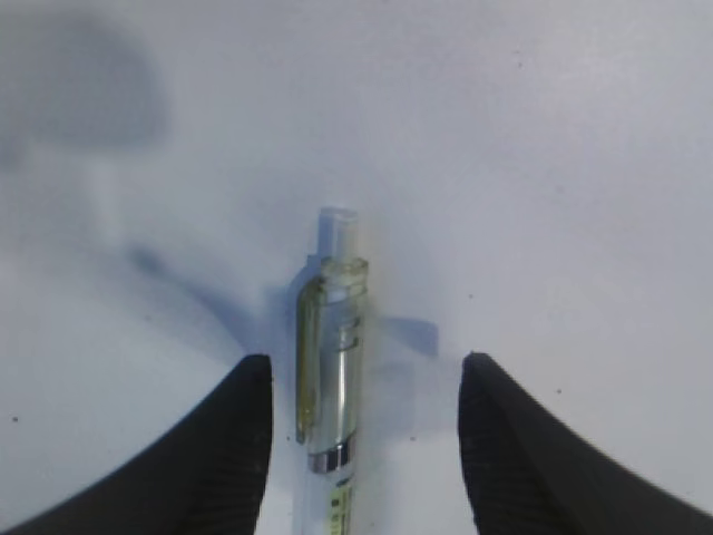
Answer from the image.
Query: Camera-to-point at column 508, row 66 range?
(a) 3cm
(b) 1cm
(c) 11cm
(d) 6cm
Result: (c) 11cm
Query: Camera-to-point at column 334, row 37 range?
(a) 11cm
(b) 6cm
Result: (a) 11cm
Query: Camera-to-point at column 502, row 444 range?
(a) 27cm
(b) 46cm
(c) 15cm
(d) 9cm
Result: (d) 9cm
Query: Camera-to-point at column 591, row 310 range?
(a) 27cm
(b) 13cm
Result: (b) 13cm
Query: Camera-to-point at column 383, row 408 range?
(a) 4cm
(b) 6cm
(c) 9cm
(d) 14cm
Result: (d) 14cm
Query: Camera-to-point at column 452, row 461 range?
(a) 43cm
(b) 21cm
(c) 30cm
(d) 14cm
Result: (d) 14cm
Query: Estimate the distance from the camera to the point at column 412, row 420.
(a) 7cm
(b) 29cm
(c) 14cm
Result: (c) 14cm
